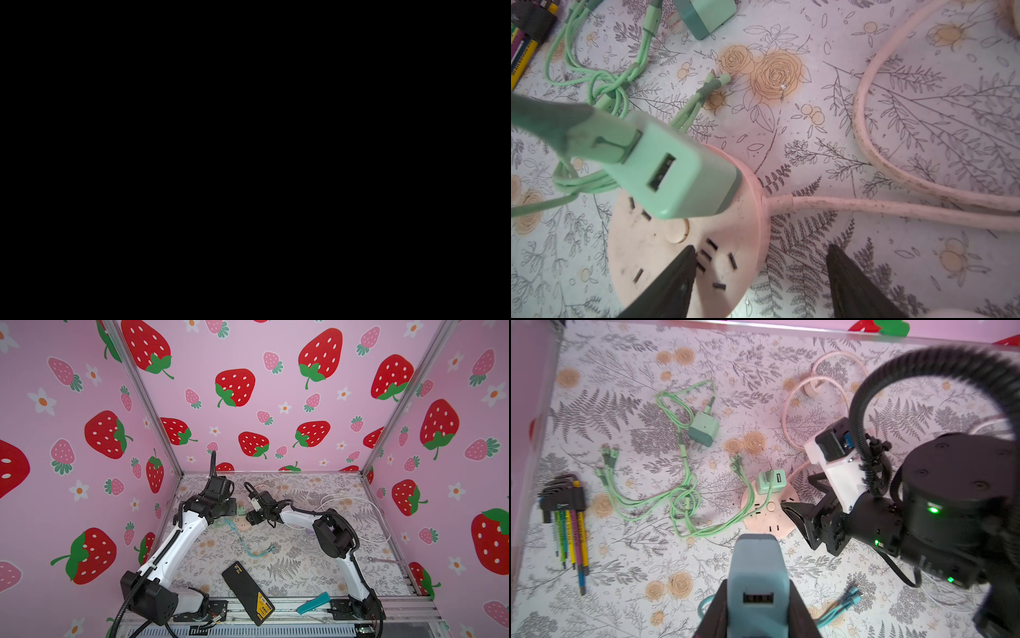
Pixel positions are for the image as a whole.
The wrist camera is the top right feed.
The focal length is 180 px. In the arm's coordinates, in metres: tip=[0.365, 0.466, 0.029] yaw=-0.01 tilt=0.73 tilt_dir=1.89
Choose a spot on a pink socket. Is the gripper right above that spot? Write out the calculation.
Pink socket: at (643, 248)
Going straight down, the gripper lands at: (760, 255)
Error right in the image ≈ -0.064 m
Error up in the image ≈ 0.001 m
Image right, in the arm's axes = (cos(yaw), sin(yaw)) = (cos(-0.01), sin(-0.01)) = (1.000, -0.010)
Image up, in the arm's axes = (-sin(yaw), cos(yaw)) = (0.010, 1.000)
Move = error right × image right + error up × image up = -0.064 × (1.000, -0.010) + 0.001 × (0.010, 1.000) = (-0.064, 0.002) m
Target = tip + move = (0.365, 0.466) + (-0.064, 0.002) = (0.301, 0.468) m
Distance to move = √((-0.064)² + 0.002²) = 0.064 m
Lined up (within 0.02 m)? 0.064 ≥ 0.02, so no
